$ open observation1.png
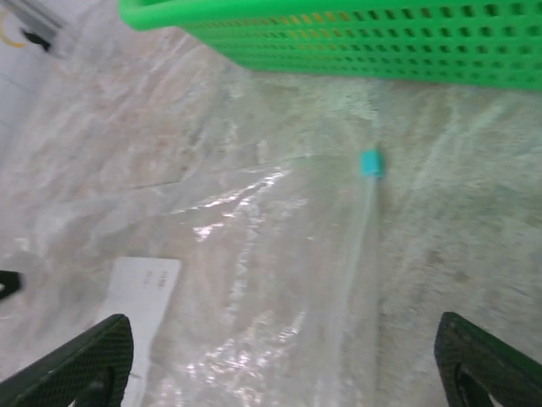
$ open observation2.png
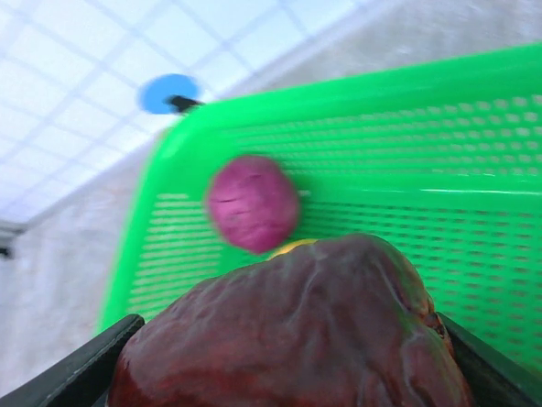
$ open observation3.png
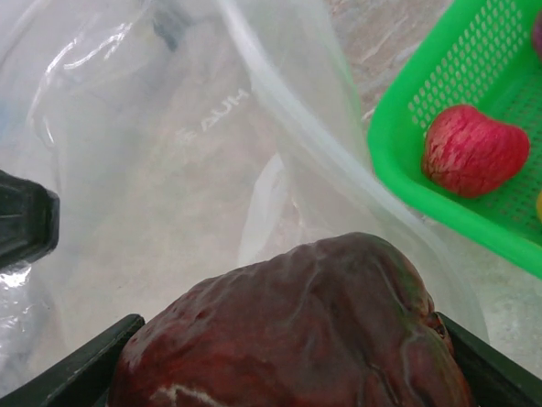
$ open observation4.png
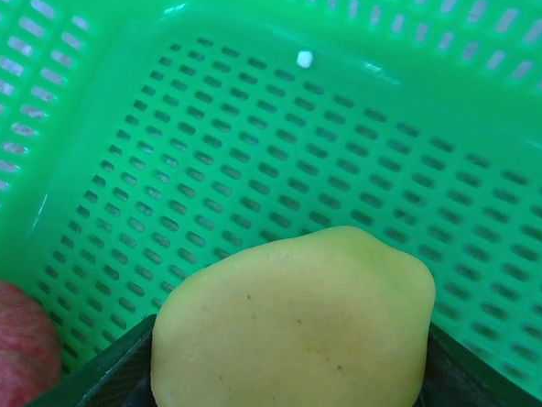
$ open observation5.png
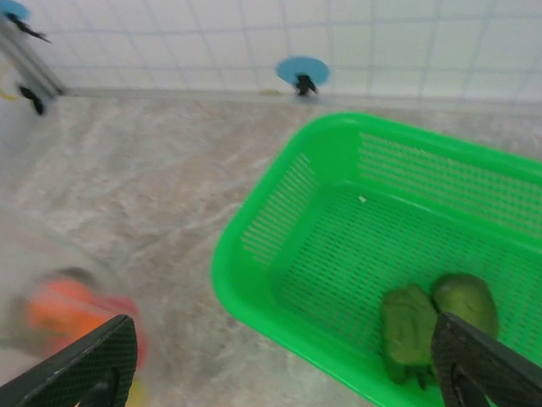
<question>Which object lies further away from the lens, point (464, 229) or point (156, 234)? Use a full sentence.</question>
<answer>Comparing point (464, 229) with point (156, 234), the object at greater depth is point (156, 234).</answer>
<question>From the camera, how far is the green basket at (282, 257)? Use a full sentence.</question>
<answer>From the lens, the green basket at (282, 257) is about 435 millimetres away.</answer>
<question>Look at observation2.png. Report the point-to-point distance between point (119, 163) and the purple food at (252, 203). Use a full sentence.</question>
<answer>The purple food at (252, 203) lies at a distance from point (119, 163) of about 386 millimetres.</answer>
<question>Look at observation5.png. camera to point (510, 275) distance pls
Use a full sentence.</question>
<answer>In camera coordinates, point (510, 275) has a depth of 374 millimetres.</answer>
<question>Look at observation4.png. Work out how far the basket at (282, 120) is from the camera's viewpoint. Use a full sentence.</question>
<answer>Seen from the camera, the basket at (282, 120) lies at a depth of 123 millimetres.</answer>
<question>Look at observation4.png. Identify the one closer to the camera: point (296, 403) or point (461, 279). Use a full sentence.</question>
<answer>Comparing point (296, 403) with point (461, 279), the nearer to the camera is point (296, 403).</answer>
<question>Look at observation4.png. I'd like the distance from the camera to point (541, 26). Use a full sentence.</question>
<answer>Point (541, 26) is at a depth of 83 millimetres.</answer>
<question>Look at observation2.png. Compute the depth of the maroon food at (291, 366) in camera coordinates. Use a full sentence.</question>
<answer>The range from the camera to the maroon food at (291, 366) is 63 millimetres.</answer>
